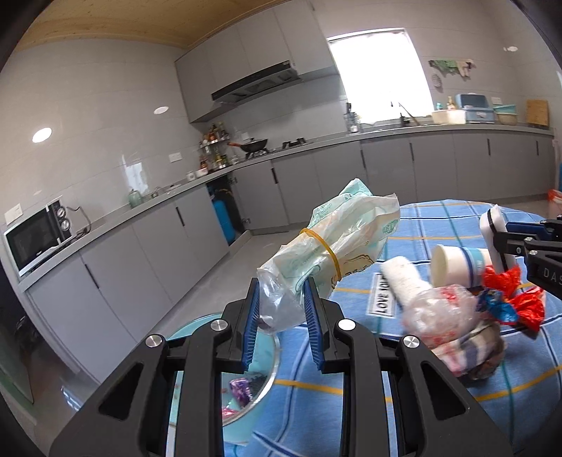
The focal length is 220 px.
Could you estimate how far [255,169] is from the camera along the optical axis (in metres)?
1.994

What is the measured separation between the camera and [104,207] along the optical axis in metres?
1.318

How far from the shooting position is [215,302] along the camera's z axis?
1.380 m

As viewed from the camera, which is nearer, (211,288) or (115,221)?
(115,221)

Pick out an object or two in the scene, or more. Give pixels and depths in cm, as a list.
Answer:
- blue checked tablecloth (364,328): 7.4 cm
- plastic bag (337,239): 13.1 cm

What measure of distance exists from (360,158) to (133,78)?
2.428 m

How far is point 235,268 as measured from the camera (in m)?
1.768

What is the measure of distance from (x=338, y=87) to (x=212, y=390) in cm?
248.9

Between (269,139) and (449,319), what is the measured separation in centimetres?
252.3

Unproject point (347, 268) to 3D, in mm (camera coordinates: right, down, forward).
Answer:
(43, 24, 137)

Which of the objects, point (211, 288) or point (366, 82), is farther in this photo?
point (366, 82)

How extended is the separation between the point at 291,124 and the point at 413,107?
138.7cm

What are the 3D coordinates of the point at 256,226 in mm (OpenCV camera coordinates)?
(-265, -52, 2282)

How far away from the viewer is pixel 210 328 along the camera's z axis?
0.075 m

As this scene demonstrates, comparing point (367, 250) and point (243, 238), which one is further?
point (243, 238)

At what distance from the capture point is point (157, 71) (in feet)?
5.571

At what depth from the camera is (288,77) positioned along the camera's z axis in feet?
6.062

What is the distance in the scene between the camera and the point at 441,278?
0.215 m
